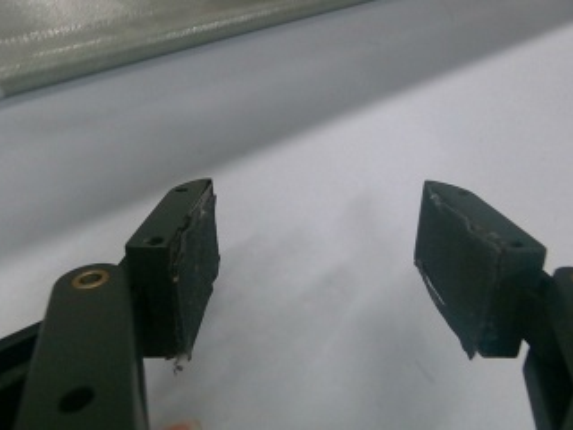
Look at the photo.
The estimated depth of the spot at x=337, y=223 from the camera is 132 mm.
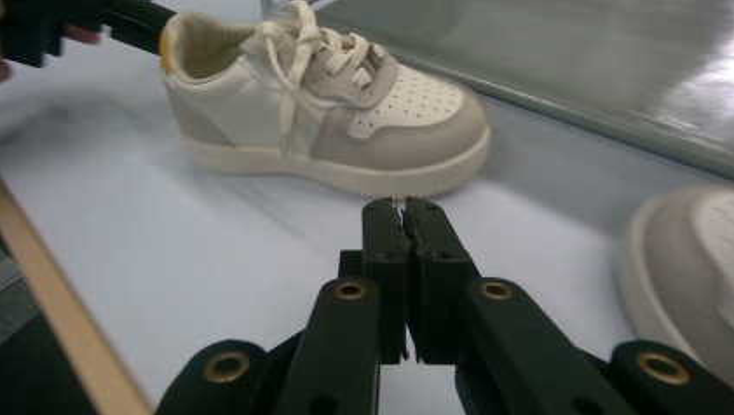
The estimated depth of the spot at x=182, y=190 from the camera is 204 mm.
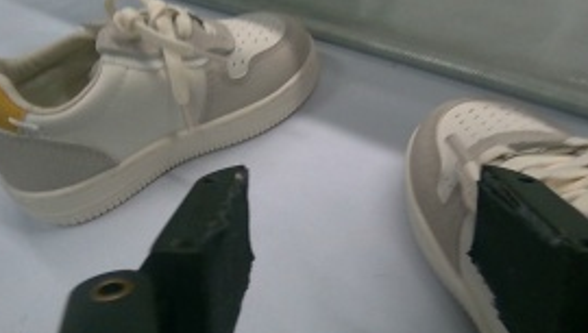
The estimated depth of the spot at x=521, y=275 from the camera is 76 mm.
